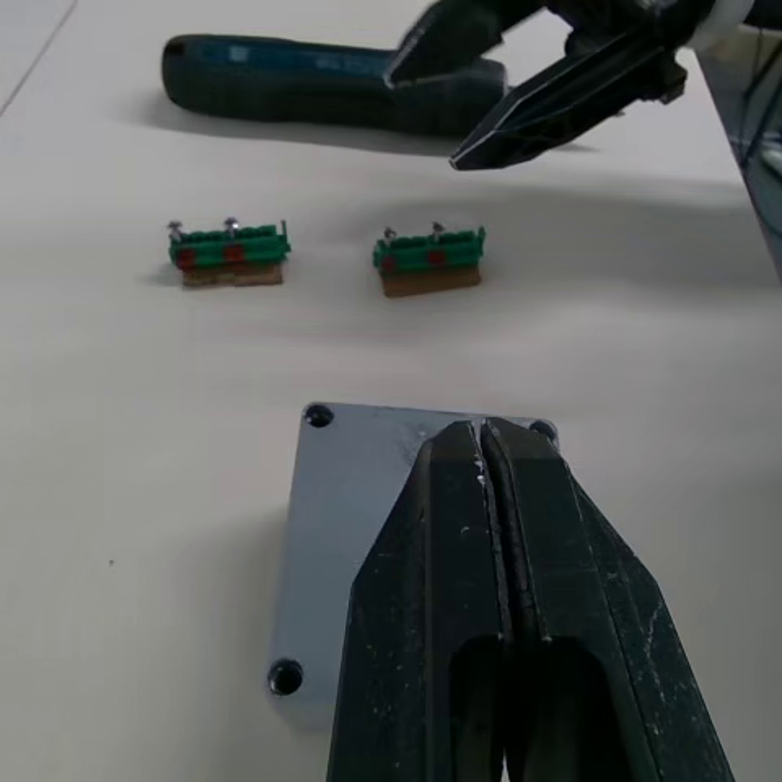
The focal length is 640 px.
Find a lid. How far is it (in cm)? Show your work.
Pixel: (370, 491)
Endpoints: (267, 667), (396, 407)
Span in the image = √((396 - 267)² + (667 - 407)²) = 290 px
True span ≈ 7.1 cm
Depth = focal length × true span / span in the image = 640 × 7.1 / 290 = 15.7 cm
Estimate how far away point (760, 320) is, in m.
0.29
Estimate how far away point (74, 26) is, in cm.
37.3
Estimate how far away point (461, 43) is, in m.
0.26
